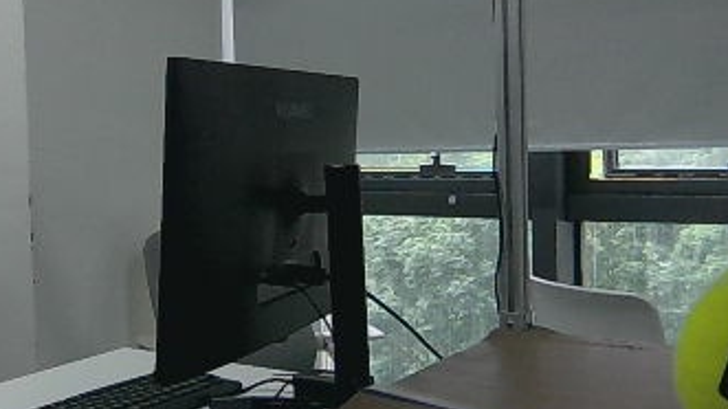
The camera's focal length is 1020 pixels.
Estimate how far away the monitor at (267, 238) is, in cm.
114.9
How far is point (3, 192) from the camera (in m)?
2.367
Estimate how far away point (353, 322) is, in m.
1.155
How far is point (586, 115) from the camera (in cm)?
250.4
